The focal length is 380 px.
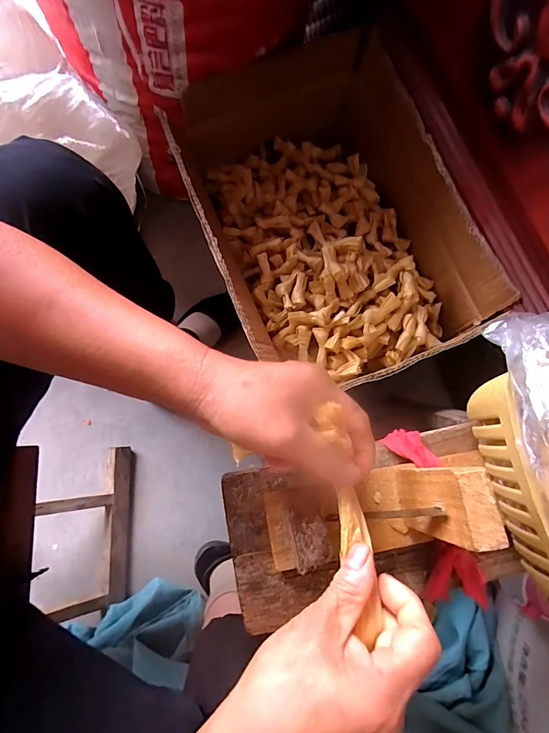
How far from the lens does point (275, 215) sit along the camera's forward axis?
1.964ft

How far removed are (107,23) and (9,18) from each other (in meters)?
0.102

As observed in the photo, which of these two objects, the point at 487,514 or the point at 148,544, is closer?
the point at 487,514

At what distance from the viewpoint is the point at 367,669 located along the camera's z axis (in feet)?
0.629

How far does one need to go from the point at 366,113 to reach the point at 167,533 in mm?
755

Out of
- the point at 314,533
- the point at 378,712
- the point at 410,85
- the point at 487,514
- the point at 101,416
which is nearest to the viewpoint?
the point at 378,712

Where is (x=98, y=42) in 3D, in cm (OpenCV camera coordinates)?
(-21.9, -40.2, 47.6)

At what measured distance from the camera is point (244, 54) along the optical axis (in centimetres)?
49.7

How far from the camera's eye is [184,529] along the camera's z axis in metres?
0.652

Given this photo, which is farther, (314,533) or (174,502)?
(174,502)

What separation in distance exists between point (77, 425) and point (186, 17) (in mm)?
609

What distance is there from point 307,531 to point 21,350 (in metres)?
0.235

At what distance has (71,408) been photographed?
0.691 m

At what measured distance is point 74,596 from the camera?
1.921 feet

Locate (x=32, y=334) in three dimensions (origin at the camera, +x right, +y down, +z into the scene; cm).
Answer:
(-14.8, -2.0, 23.4)

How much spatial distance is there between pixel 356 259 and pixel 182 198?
0.400 meters

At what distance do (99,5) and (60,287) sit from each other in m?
0.393

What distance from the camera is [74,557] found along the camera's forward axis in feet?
2.037

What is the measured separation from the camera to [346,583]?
0.755 feet

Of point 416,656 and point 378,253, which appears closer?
point 416,656

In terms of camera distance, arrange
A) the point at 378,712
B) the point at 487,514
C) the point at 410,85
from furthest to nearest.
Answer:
the point at 410,85 → the point at 487,514 → the point at 378,712

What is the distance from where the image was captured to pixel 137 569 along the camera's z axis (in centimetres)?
63.2

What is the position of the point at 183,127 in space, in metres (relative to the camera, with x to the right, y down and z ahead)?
(-0.137, -0.356, 0.573)
